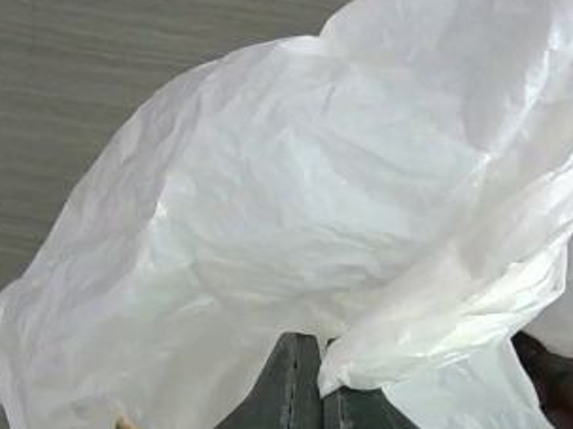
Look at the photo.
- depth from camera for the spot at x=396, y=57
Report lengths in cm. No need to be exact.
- 15 cm
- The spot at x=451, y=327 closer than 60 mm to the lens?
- nope
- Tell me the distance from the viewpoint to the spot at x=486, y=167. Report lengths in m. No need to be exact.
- 0.13 m
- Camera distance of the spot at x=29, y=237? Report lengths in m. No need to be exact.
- 0.41 m
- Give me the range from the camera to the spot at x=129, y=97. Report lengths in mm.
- 444 mm
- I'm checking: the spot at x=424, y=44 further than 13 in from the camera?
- nope
